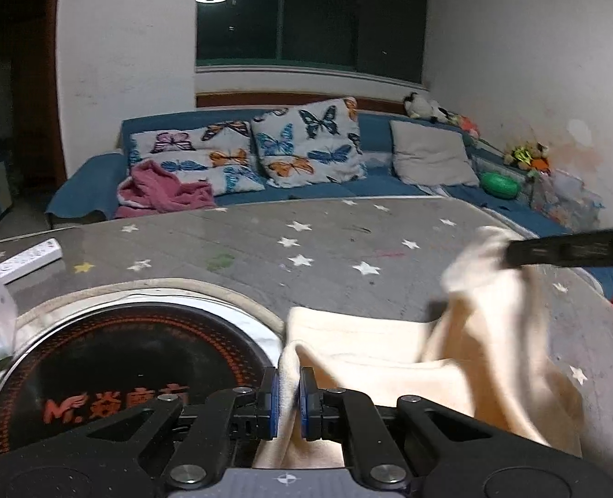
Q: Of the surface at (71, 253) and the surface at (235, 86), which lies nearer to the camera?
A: the surface at (71, 253)
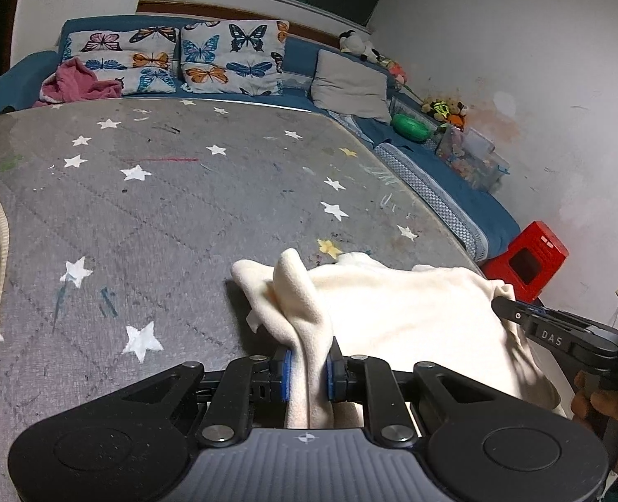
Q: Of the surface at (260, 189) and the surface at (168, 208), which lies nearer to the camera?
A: the surface at (168, 208)
